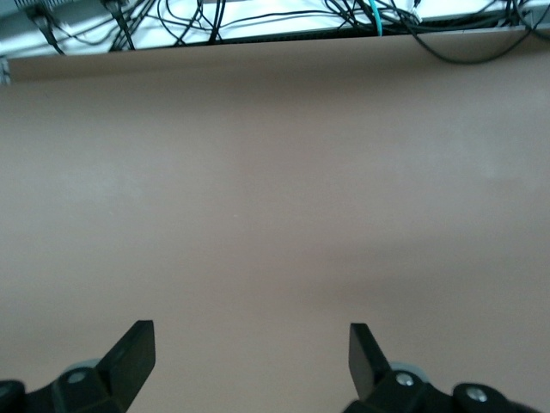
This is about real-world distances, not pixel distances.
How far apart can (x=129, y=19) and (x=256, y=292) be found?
53.5 cm

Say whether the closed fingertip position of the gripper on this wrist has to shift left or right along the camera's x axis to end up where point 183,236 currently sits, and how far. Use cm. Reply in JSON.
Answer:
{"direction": "left", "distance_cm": 15.8}

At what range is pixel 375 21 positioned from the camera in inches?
24.29

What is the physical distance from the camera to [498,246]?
0.64 metres

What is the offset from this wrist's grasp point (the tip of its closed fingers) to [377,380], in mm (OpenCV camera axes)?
(44, -2, -53)

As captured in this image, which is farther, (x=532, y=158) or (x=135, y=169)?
(x=532, y=158)

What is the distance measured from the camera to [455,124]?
0.63m

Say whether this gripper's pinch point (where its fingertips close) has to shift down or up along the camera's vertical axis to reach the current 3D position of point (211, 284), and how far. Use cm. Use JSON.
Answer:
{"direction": "down", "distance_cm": 7.9}

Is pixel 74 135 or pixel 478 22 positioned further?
pixel 478 22

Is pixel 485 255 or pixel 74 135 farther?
pixel 485 255

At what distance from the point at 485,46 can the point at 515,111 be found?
0.452 feet

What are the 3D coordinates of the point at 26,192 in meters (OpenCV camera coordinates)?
(-0.443, -0.027, 0.581)

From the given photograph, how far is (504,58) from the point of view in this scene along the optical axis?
0.64 m

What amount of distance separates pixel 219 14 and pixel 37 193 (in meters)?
0.46

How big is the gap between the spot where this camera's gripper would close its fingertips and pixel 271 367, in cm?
51.2

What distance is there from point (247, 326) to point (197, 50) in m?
0.51

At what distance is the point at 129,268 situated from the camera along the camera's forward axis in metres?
0.59

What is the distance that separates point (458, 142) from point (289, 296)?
43.6 cm

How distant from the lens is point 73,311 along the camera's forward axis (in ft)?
1.94

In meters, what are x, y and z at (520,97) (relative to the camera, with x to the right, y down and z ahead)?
(0.474, -0.215, 0.642)

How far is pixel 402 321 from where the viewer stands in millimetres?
634

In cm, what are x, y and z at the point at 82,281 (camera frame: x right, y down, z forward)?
(-34.9, 13.2, 59.0)

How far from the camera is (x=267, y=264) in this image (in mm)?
612

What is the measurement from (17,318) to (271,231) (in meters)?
0.48

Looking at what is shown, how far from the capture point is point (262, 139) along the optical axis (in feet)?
1.99
